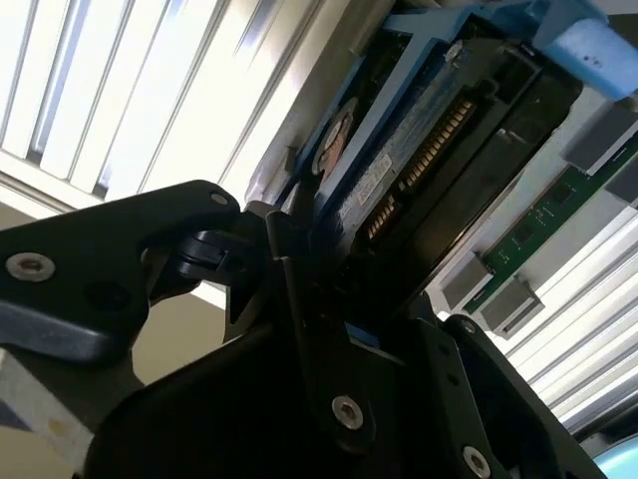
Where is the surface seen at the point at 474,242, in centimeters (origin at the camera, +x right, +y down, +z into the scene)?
(10.0, 0.3, 25.1)

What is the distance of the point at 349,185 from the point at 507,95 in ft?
0.176

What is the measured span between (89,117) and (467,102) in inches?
8.64

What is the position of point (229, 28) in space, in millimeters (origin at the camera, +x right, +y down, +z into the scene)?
(-45, -107, 202)

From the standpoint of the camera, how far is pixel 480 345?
11.1 cm

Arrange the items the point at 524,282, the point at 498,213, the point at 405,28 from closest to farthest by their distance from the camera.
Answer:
the point at 405,28 → the point at 498,213 → the point at 524,282

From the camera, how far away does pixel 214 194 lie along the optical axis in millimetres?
114

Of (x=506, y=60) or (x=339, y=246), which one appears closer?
(x=506, y=60)

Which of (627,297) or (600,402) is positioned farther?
(600,402)

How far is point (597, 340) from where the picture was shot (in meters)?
0.303

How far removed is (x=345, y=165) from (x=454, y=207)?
46 mm

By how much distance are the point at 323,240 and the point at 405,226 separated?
0.030 meters

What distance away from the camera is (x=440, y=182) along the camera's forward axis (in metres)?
0.096

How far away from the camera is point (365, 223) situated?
107 mm

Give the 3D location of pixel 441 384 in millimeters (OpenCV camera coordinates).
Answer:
(26, 31, 83)

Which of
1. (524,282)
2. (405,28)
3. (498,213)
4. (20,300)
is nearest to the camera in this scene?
(20,300)

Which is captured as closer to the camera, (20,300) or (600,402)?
(20,300)

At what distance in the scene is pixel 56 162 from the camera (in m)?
0.242

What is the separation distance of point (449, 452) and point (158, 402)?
0.049 meters

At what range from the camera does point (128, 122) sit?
0.748ft

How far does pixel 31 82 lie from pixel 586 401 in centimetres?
47.1

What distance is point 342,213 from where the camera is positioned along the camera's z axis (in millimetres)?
122

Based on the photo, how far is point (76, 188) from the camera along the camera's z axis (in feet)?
0.821
